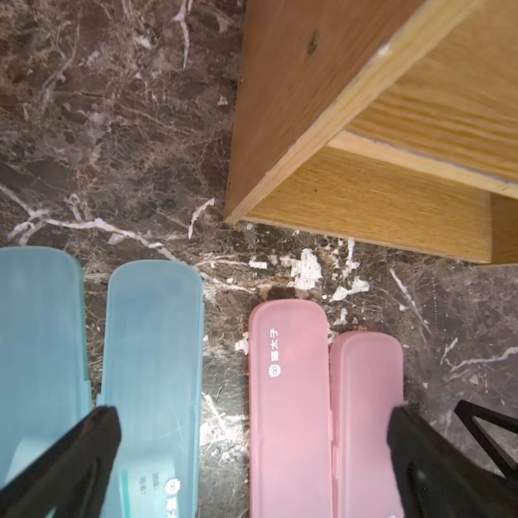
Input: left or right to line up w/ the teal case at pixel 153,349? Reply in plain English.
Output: To line up with the teal case at pixel 153,349, the gripper must shift left.
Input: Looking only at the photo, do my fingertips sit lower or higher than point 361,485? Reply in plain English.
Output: The fingertips are higher in the photo.
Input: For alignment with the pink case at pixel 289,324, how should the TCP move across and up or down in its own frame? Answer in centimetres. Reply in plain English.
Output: To center the pink case at pixel 289,324 on the tool axis, the gripper moves 3.3 cm right and 8.1 cm down.
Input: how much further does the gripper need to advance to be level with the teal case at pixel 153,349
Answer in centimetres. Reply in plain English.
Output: Counting only the direction the gripper points, the teal case at pixel 153,349 is ahead of the jaw tips by 11.3 cm.
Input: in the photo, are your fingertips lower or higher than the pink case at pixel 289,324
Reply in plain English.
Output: In the photo, the fingertips appear lower than the pink case at pixel 289,324.
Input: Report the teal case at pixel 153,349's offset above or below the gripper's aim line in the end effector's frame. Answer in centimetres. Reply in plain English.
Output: The gripper's vertical error to the teal case at pixel 153,349, expressed in its own frame, is 7.7 cm down.
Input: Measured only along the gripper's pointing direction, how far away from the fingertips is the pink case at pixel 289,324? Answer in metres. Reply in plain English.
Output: Only counting the approach direction, the pink case at pixel 289,324 is forward of the fingertip plane by 0.146 m.
